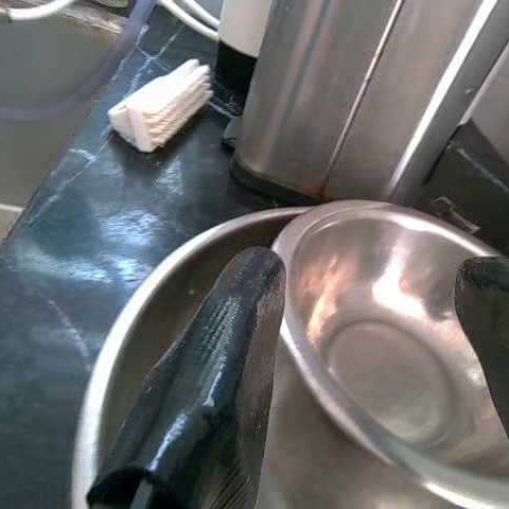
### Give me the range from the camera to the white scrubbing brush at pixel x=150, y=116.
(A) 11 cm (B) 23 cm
B

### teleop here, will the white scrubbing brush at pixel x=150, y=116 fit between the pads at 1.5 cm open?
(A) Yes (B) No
B

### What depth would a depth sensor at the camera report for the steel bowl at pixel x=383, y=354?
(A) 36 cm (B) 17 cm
B

